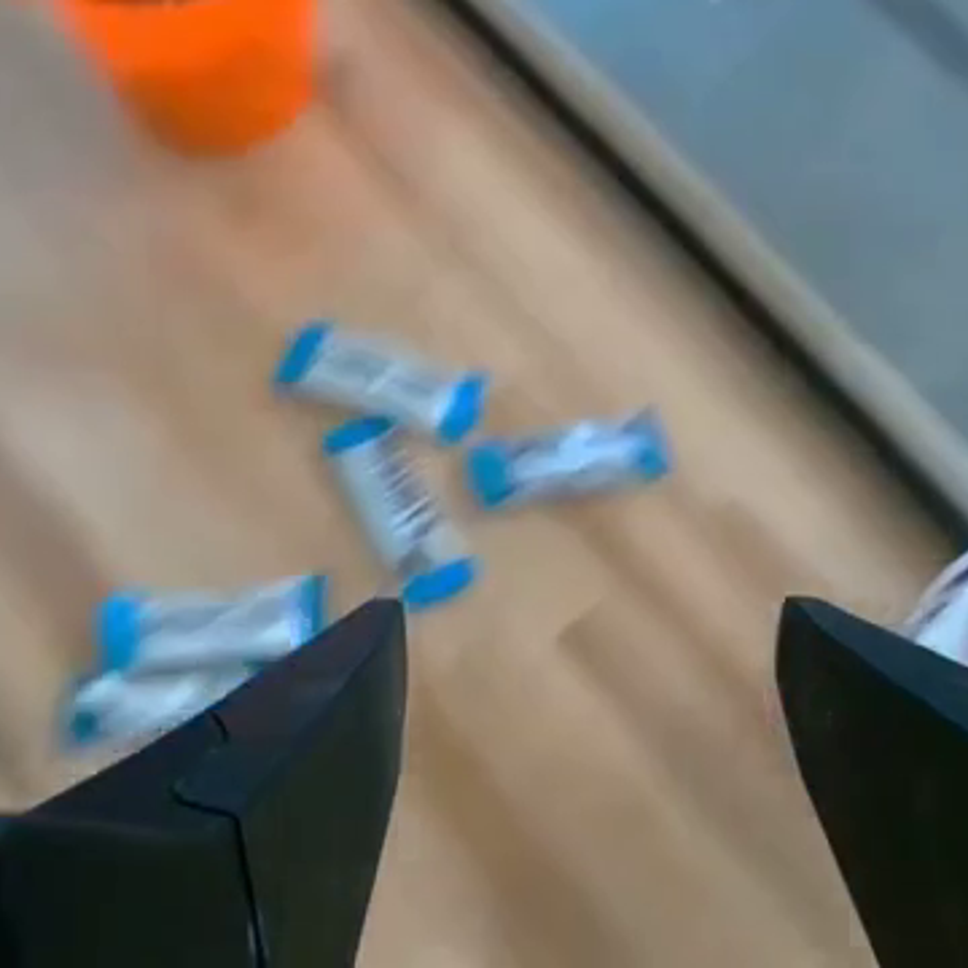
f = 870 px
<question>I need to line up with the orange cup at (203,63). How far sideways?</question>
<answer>left: 15.6 centimeters</answer>
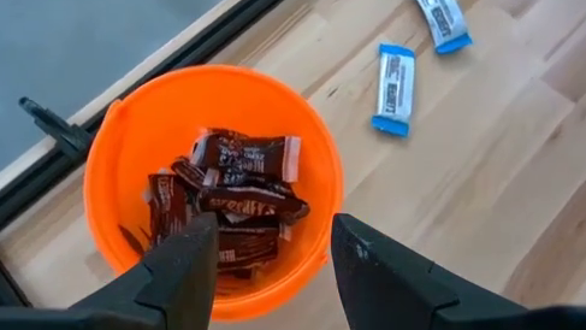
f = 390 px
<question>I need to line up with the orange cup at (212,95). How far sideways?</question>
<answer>left: 3.2 centimeters</answer>
